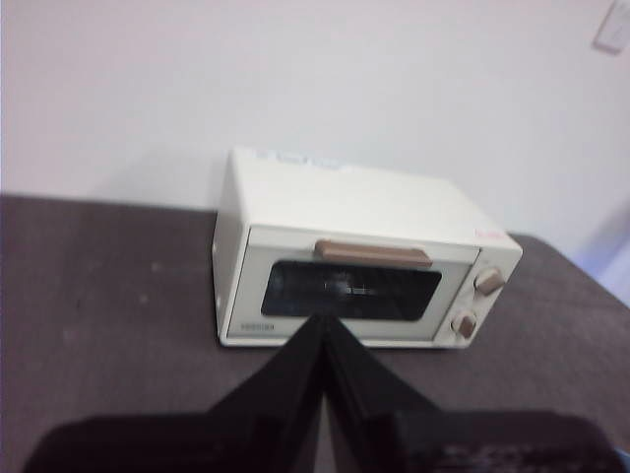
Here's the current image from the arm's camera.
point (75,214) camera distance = 72.5 cm
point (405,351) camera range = 65.5 cm
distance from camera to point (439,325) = 61.5 cm
